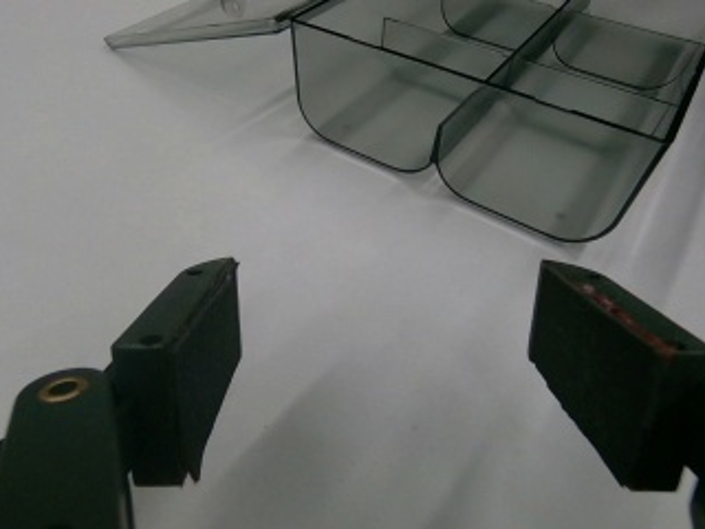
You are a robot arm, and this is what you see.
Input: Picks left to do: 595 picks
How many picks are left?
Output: 595 picks
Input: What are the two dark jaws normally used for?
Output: Gripping and holding objects
Input: What's the camera depth reading for the spot at [358, 236]?
Output: 154 millimeters
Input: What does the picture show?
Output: A robot gripper's two dark jaws are open over a white surface, with a clear, divided plastic container with an open lid beyond them.
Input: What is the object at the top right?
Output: A clear plastic divided container
